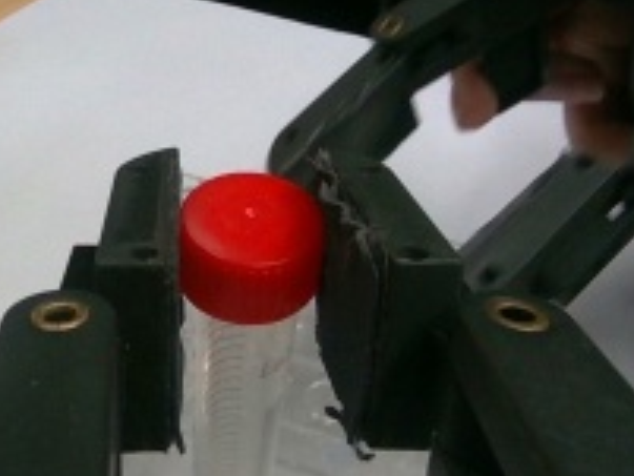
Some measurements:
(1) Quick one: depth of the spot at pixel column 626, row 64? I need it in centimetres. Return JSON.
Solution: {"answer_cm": 19.9}
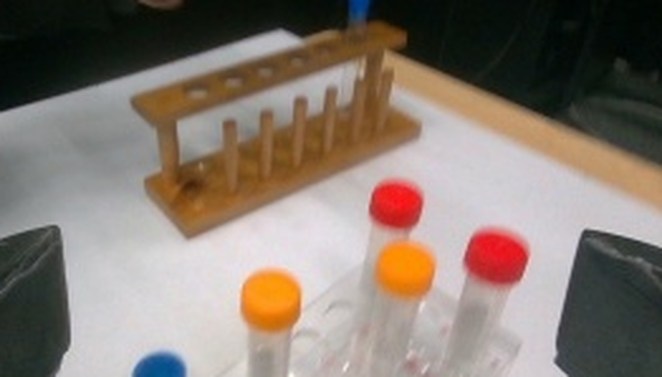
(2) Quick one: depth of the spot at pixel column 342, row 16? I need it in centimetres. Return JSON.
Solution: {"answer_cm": 172.7}
